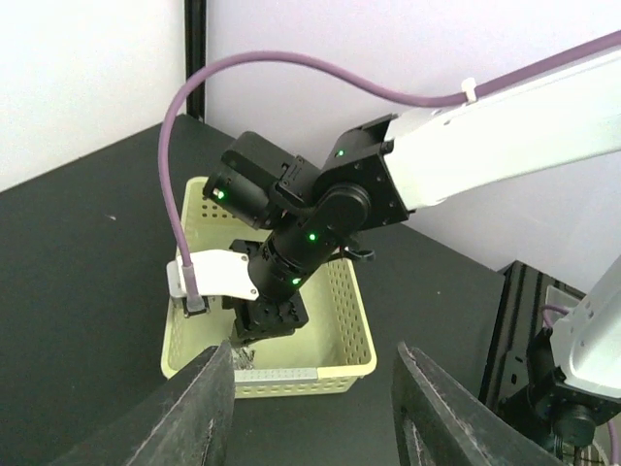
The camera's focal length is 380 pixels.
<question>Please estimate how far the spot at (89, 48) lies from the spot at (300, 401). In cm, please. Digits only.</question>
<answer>60.4</answer>
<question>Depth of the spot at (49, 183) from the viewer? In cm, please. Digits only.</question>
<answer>58.9</answer>
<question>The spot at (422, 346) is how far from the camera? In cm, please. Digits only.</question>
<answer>51.7</answer>
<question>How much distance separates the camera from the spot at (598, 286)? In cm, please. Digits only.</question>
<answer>32.9</answer>
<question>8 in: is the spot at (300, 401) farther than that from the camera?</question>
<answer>yes</answer>
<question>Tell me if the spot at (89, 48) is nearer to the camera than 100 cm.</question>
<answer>yes</answer>
